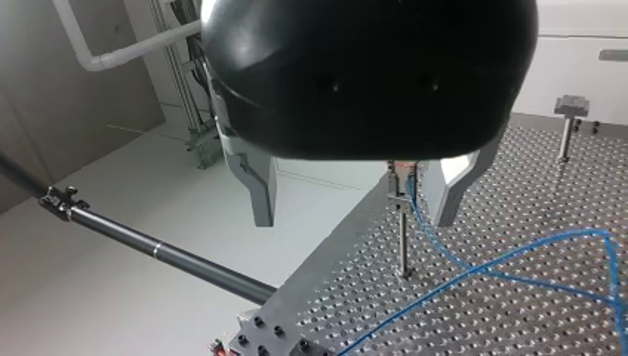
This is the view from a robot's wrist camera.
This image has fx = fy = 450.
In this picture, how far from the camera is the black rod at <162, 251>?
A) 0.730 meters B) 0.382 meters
A
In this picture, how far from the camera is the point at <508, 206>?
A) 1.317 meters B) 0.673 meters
B
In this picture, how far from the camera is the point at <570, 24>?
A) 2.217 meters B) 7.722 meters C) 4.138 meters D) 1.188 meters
D
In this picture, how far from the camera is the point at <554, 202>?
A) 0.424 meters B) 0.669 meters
B
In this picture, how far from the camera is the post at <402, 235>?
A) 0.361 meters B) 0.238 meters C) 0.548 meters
C
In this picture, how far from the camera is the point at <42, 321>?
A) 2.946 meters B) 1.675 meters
B
